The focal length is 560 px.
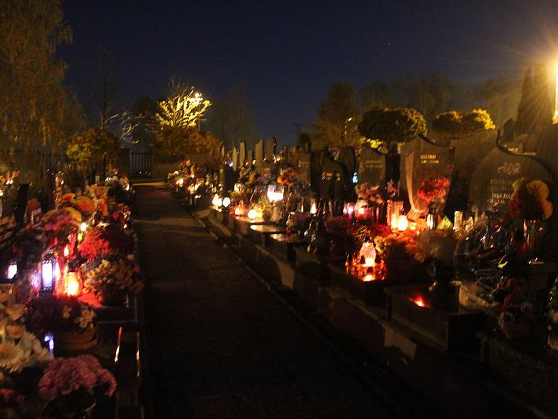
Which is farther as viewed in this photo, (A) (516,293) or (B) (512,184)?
(B) (512,184)

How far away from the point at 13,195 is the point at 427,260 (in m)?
12.4

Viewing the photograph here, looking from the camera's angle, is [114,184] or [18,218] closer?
[18,218]

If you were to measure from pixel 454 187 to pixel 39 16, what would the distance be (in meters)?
17.9

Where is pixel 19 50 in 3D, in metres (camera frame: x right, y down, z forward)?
(-9.10, -5.57, 19.90)

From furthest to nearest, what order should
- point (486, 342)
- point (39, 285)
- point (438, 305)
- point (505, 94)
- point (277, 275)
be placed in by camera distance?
1. point (505, 94)
2. point (277, 275)
3. point (39, 285)
4. point (438, 305)
5. point (486, 342)

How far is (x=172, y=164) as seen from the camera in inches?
1820

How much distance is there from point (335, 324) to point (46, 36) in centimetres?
1820

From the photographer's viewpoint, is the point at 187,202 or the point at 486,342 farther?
the point at 187,202

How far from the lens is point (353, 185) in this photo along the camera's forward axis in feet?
34.2

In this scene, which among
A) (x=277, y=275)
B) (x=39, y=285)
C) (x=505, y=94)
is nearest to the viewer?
(x=39, y=285)

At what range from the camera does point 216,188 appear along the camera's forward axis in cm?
1964

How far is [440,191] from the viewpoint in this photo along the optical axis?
7.83 m

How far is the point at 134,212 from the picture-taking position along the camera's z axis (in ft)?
63.6

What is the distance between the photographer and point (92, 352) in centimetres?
461

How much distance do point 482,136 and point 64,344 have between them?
232 inches

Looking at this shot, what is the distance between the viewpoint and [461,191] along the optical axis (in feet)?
25.9

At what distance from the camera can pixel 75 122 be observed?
71.3 ft

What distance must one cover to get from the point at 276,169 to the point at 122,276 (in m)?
8.10

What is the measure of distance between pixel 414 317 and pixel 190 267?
5.92m

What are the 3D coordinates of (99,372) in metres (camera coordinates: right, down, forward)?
(-1.08, 0.99, 3.43)

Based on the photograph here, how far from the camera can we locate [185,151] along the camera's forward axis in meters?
42.2

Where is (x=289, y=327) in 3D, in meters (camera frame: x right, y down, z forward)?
(0.13, 1.42, 6.78)
